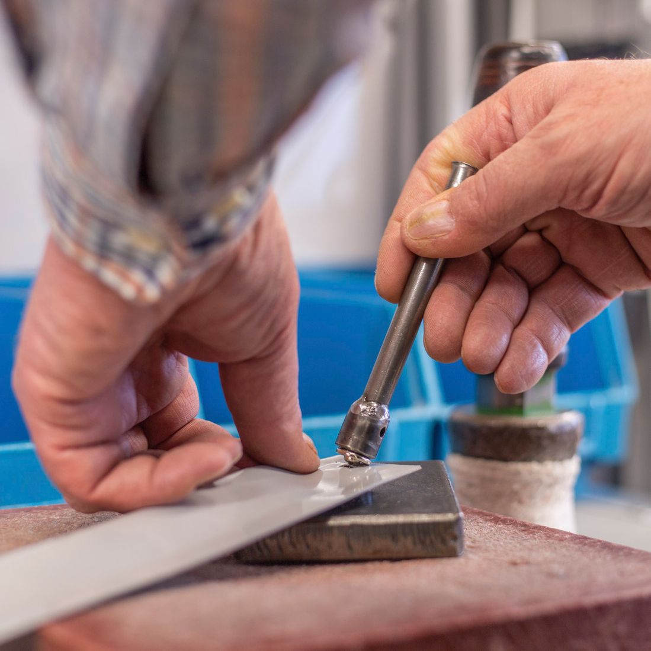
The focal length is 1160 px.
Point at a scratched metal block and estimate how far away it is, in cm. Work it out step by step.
Pixel: (376, 525)
Endpoints: (237, 558), (458, 506)
Size in the image = √((458 − 237)² + (558 − 506)²) = 227 px
Real size ≈ 7.7 cm
Depth = focal length × real size ÷ size in the image = 1160 × 7.7 ÷ 227 = 39.3 cm
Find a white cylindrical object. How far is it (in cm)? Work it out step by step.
Pixel: (518, 488)
Endpoints: (452, 474), (573, 499)
Size in the image = √((573 − 452)² + (499 − 474)²) = 124 px
Real size ≈ 5.6 cm
Depth = focal length × real size ÷ size in the image = 1160 × 5.6 ÷ 124 = 52.4 cm
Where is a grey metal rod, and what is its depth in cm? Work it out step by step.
Pixel: (391, 355)
Endpoints: (352, 464), (467, 164)
Size in the image = √((467 − 352)² + (464 − 164)²) = 321 px
Real size ≈ 12.7 cm
Depth = focal length × real size ÷ size in the image = 1160 × 12.7 ÷ 321 = 45.9 cm
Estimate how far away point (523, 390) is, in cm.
51.1
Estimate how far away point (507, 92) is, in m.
0.526
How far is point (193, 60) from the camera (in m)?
0.313
